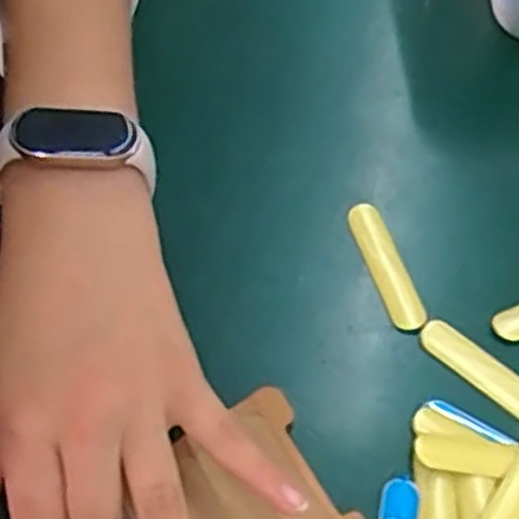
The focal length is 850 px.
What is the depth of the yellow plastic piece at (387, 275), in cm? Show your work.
Endpoints: (357, 204), (415, 330)
Real span ≈ 6.1 cm
Apparent span = √((415 - 357)² + (330 - 204)²) = 139 px
Depth = focal length · real span / apparent span = 850 · 6.1 / 139 = 37.3 cm
